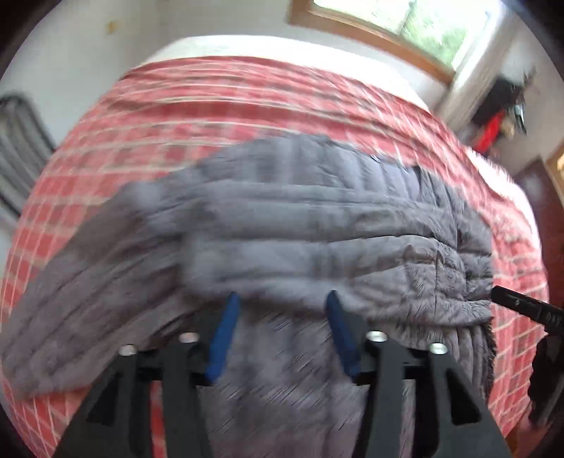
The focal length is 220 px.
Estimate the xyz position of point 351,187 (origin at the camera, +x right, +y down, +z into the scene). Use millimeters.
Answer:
(85, -63, 248)

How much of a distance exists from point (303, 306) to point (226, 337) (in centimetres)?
10.1

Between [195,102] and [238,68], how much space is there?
196 millimetres

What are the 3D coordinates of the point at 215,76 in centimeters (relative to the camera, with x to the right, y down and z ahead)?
(-14.2, -35.1, 35.3)

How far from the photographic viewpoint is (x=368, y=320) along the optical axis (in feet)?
0.571

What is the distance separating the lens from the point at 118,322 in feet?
0.450

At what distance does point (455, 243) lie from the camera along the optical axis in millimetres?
234

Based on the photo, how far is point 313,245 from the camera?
20.1 cm

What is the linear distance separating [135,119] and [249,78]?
247mm

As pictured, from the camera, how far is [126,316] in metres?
0.140

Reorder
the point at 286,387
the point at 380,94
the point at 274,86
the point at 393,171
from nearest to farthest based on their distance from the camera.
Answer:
the point at 286,387 < the point at 393,171 < the point at 274,86 < the point at 380,94

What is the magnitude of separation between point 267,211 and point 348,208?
3.17 inches

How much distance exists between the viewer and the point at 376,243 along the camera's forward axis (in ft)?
0.636

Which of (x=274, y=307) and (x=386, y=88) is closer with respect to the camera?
(x=274, y=307)

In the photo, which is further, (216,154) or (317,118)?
(317,118)

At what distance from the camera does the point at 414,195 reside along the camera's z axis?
0.269m

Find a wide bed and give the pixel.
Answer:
(282, 45)

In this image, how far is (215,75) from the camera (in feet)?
1.167
